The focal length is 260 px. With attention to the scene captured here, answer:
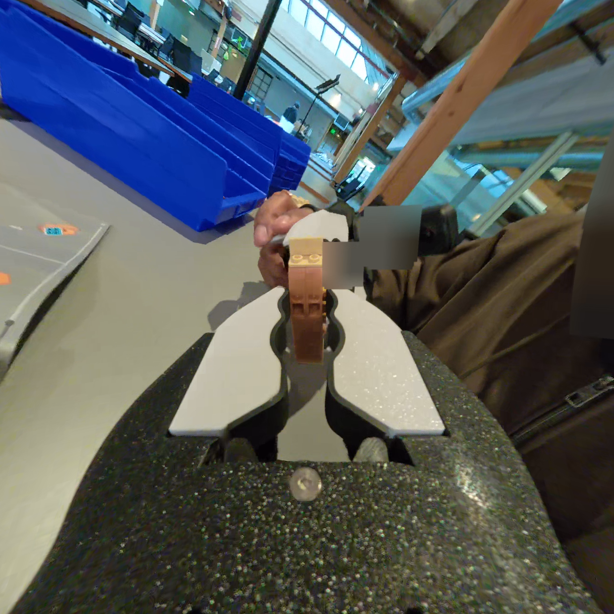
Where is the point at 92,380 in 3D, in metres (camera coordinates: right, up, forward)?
(-0.128, -0.044, 0.155)

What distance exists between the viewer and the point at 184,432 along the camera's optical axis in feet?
0.206

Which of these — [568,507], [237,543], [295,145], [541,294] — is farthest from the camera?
[295,145]

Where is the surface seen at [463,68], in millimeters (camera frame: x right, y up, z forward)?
(858, 1309, 1428)

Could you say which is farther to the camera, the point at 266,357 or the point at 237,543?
the point at 266,357

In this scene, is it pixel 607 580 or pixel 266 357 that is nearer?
pixel 266 357

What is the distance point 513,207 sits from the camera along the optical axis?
13.371 ft

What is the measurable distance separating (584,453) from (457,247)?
0.287 meters

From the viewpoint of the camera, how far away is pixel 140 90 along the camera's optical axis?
0.451 m

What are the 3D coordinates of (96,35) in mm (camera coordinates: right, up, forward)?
(-1315, 1698, 1627)

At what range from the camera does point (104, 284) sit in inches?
8.20

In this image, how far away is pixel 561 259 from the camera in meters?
0.270

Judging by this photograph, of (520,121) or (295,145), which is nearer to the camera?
(295,145)

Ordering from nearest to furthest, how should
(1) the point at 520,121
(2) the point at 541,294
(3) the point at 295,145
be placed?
(2) the point at 541,294, (3) the point at 295,145, (1) the point at 520,121

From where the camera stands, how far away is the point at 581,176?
3.382 m

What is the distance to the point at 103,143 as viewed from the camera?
0.315 m

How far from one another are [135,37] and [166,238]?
6585mm

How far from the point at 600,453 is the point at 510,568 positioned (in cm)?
23.8

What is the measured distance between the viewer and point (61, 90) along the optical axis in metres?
0.292

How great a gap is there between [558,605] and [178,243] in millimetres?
353

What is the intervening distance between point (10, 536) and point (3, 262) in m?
0.148

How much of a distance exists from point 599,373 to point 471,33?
5.286 m

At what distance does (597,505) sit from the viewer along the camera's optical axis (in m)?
0.175
